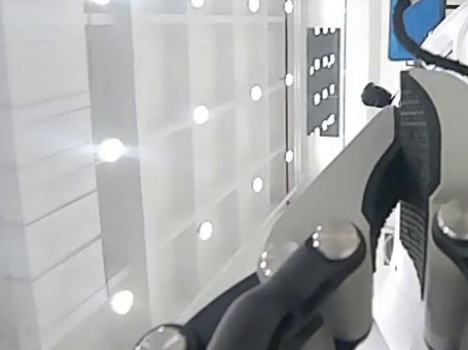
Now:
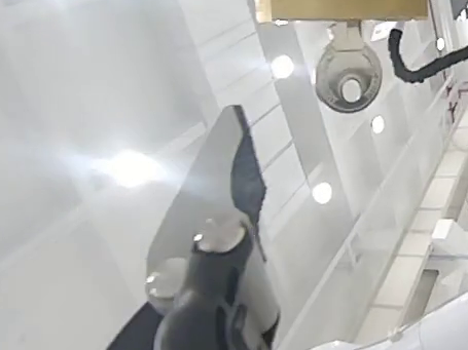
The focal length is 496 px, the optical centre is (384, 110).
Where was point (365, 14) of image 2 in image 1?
moved
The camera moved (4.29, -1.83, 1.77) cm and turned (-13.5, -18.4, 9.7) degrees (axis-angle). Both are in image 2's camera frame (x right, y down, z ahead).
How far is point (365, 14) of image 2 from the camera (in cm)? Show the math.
Same point in image 1: it moved, so can't triangulate
Depth by eye ~ 14.5 cm
